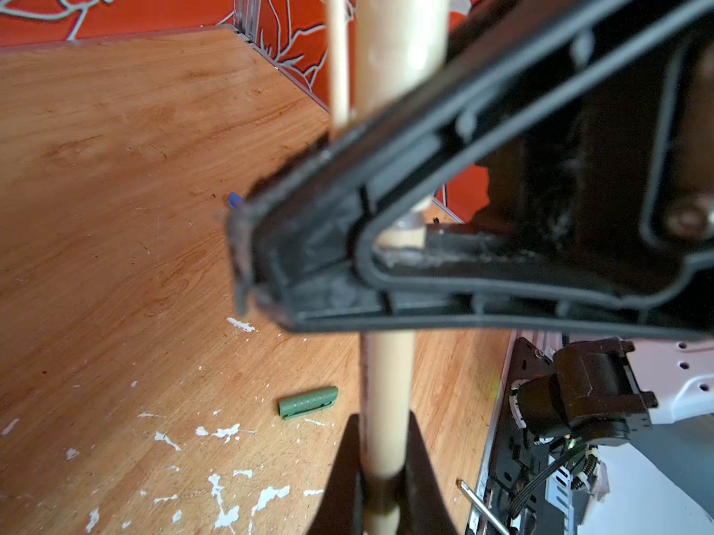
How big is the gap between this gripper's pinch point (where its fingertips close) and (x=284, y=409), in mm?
212

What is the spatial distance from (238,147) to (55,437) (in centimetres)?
34.3

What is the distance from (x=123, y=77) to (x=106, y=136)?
0.369 ft

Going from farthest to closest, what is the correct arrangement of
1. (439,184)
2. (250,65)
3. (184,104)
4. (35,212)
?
(250,65) > (184,104) > (35,212) > (439,184)

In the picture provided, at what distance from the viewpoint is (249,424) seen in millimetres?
278

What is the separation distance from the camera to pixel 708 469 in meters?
0.465

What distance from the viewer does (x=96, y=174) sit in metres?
0.339

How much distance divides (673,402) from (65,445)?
480 millimetres

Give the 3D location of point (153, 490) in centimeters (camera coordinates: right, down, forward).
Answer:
(-14.9, 15.3, 23.7)

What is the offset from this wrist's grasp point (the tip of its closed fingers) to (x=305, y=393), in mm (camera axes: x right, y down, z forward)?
(-55, 68, 211)

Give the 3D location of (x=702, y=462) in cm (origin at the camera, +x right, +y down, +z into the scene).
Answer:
(57.1, 30.1, 46.9)

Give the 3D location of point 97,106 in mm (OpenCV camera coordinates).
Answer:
(-316, -185, 382)

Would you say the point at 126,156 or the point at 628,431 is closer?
the point at 628,431

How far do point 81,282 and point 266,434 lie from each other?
20.7 cm

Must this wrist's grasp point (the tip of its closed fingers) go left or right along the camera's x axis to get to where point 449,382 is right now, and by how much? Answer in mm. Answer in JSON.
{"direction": "right", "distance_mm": 111}

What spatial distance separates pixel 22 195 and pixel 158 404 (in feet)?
0.759

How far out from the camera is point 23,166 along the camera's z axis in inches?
12.45

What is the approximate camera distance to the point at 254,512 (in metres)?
0.251

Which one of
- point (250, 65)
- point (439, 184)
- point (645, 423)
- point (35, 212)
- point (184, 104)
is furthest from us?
point (250, 65)

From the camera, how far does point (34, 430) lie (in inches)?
9.13

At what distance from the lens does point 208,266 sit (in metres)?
0.334

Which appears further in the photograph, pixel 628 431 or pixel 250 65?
pixel 250 65

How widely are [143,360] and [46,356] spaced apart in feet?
0.205

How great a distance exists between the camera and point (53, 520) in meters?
0.215

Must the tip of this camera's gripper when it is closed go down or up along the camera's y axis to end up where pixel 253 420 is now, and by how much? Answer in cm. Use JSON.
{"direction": "down", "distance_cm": 8.0}

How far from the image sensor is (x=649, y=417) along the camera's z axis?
0.254m

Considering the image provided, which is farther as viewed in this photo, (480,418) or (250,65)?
(250,65)
